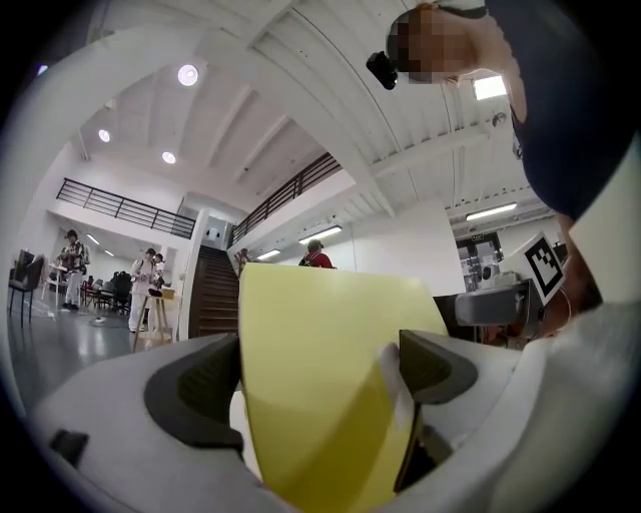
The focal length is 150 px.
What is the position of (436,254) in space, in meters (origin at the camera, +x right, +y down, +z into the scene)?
(1.965, -0.047, 2.234)

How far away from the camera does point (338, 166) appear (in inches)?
101.13

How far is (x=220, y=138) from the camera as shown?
424.3cm

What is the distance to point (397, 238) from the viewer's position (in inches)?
108.68

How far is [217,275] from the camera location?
12.426ft

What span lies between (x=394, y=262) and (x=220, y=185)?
7683mm

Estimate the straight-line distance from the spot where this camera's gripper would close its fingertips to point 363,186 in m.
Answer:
2.298

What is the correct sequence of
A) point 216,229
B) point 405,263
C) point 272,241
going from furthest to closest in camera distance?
point 216,229, point 272,241, point 405,263

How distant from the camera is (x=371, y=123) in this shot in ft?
4.403

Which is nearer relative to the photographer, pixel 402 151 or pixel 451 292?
pixel 402 151

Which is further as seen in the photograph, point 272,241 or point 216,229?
point 216,229

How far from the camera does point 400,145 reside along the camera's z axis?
61.85 inches

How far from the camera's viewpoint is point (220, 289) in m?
3.291

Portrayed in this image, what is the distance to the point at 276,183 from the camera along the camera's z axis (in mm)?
6440

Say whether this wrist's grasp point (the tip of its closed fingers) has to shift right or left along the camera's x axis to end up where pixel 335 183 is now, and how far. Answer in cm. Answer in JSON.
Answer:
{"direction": "right", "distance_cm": 20.7}

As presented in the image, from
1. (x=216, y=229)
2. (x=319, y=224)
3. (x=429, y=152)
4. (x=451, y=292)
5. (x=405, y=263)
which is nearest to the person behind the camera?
(x=429, y=152)

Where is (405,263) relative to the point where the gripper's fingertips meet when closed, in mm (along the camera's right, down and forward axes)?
(1526, 44, 2462)

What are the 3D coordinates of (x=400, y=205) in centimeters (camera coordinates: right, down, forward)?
(160.8, -106.5, 280.7)

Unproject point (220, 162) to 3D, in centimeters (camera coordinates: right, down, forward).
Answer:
(-449.9, -424.7, 535.1)

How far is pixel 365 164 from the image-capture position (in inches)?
69.27

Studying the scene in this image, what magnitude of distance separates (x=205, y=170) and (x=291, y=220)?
6.133m

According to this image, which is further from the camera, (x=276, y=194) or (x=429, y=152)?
(x=276, y=194)

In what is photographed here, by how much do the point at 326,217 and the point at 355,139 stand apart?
1876 mm

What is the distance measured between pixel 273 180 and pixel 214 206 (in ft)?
10.324

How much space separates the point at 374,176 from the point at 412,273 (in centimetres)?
174.8

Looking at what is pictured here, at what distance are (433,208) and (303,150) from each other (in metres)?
5.114

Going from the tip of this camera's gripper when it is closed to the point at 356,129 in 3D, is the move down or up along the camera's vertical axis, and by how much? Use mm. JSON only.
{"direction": "up", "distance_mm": 1553}
